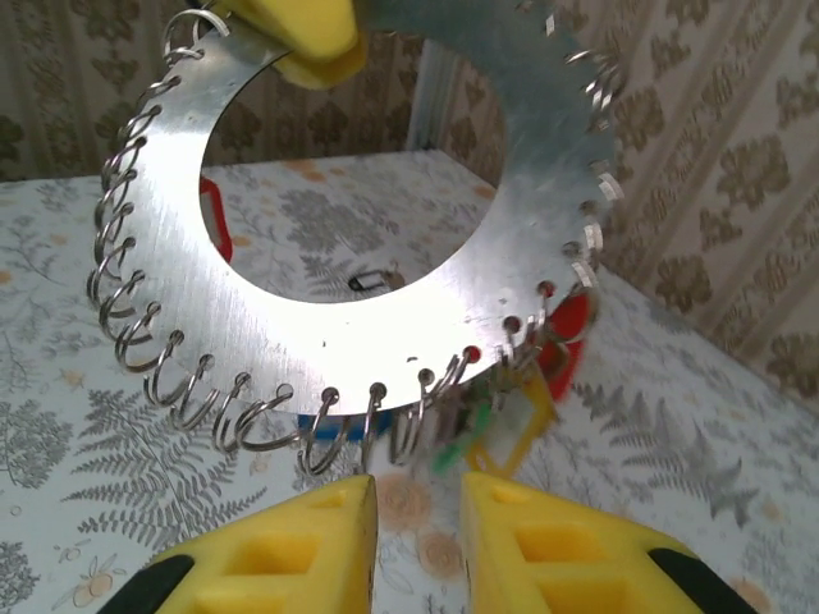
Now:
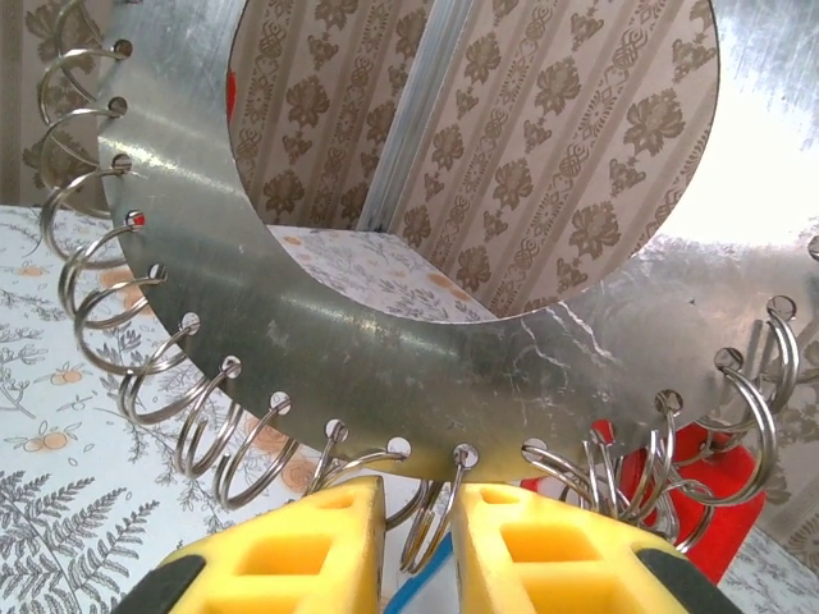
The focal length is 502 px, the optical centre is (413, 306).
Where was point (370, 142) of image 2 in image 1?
[406, 57]
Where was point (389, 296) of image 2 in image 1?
[431, 214]
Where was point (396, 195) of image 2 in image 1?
[440, 109]
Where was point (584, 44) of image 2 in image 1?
out of view
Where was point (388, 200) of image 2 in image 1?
[432, 115]
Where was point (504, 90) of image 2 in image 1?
out of view
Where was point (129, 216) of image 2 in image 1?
moved
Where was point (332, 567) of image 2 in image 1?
on the gripper
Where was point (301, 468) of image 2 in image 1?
hidden
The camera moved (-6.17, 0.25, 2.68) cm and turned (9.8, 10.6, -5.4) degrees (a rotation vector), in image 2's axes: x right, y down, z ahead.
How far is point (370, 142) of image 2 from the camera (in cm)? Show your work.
Match in image 1: (406, 57)
Lens distortion: small
With the camera's turn undone = (406, 57) rotated by (-9.8, -10.6, 5.4) degrees = (334, 150)
Disparity in x = 334 - 370 = -36 px
Pixels from centre = 334 - 413 = -79 px
Depth = (focal length · move right - pixels from centre · move ahead) / disparity = (502 · (-6.17) - (-79) · 2.68) / (-36) = (-3097.34 - (-211.72)) / (-36) = -2885.62 / (-36) = 80.2 cm
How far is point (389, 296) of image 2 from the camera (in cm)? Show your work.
Match in image 1: (431, 214)
Lens distortion: small
With the camera's turn undone = (431, 214) rotated by (-9.8, -10.6, 5.4) degrees = (342, 298)
Disparity in x = 342 - 389 = -47 px
Pixels from centre = 342 - 413 = -71 px
Depth = (focal length · move right - pixels from centre · move ahead) / disparity = (502 · (-6.17) - (-71) · 2.68) / (-47) = (-3097.34 - (-190.28)) / (-47) = -2907.06 / (-47) = 61.9 cm
